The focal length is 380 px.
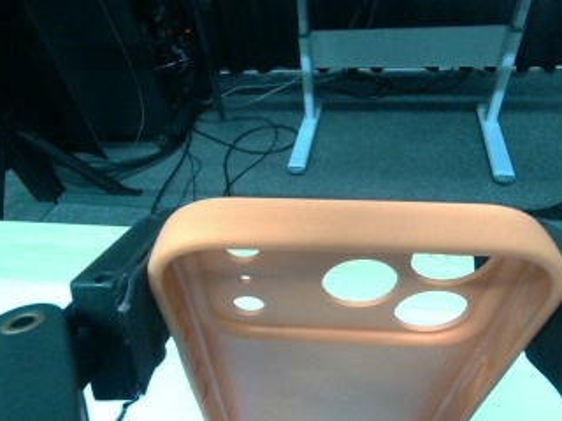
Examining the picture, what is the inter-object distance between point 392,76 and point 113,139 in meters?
1.370

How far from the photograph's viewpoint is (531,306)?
0.071 meters

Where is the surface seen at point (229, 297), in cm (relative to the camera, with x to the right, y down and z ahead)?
(-1.1, 1.9, 8.6)

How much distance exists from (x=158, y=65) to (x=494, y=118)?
54.24 inches

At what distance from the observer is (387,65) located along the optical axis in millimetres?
1507

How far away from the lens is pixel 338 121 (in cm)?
169.1

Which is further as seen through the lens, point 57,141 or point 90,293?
point 57,141

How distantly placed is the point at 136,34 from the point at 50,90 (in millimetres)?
337

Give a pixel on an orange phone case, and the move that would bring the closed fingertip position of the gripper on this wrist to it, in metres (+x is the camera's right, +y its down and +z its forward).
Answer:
(357,316), offset (0.003, 0.018, -0.026)

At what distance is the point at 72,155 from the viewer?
143.1 centimetres

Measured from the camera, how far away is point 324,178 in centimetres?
143.4

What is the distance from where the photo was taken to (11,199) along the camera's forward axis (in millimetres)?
1546

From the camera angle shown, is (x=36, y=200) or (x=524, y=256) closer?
(x=524, y=256)

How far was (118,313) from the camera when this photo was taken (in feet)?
0.221

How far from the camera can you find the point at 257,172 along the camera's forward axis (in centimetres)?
150.6

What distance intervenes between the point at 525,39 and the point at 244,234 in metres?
2.206

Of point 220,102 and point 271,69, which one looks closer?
point 220,102

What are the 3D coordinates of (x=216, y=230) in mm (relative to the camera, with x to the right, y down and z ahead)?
(-11, 4, 67)
